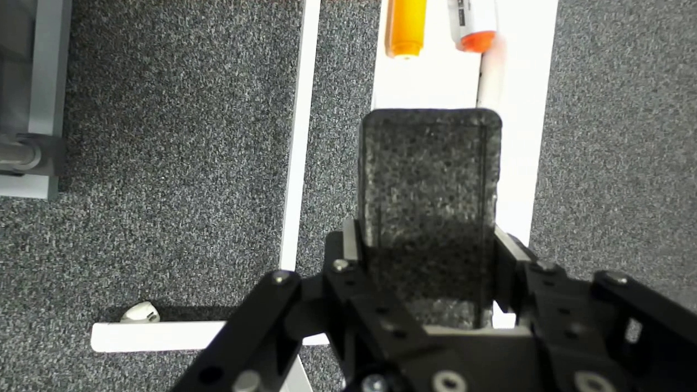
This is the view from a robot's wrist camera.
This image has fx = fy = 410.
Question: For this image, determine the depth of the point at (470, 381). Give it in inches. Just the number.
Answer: 2.9

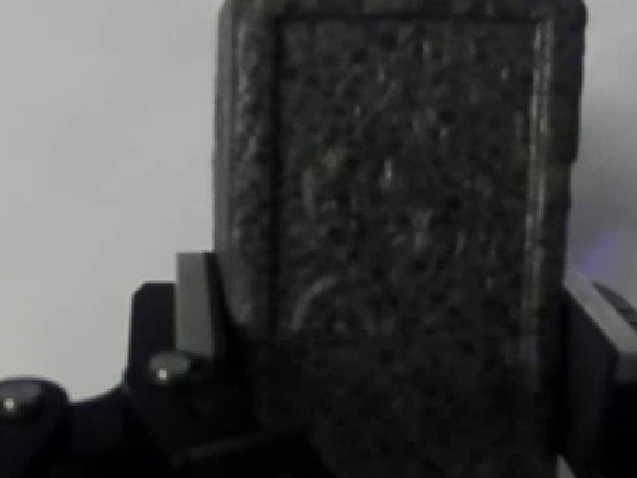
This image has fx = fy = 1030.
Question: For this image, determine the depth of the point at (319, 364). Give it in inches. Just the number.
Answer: 5.8

